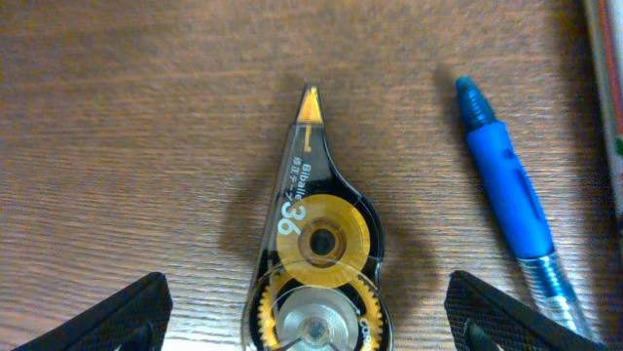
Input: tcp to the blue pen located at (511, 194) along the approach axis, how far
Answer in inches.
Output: Around 0.4 in
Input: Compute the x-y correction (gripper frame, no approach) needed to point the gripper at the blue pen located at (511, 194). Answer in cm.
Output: 5.9 cm right / 2.7 cm up
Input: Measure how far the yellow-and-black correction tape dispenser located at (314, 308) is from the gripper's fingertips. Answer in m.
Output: Around 0.008 m
